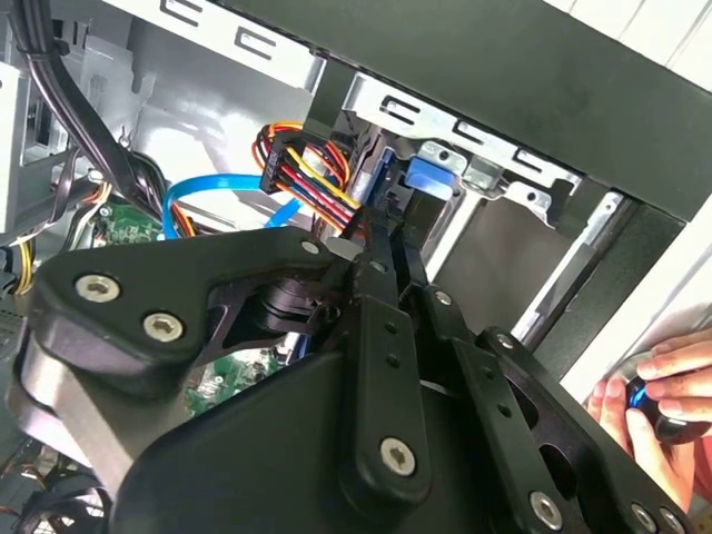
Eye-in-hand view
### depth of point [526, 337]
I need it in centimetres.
17.2 centimetres, roughly.

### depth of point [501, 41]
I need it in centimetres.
12.4 centimetres, roughly.

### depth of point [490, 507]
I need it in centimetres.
6.8 centimetres, roughly.

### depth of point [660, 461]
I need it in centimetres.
34.9 centimetres, roughly.

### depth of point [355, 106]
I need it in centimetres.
13.6 centimetres, roughly.

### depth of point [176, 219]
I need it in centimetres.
25.4 centimetres, roughly.

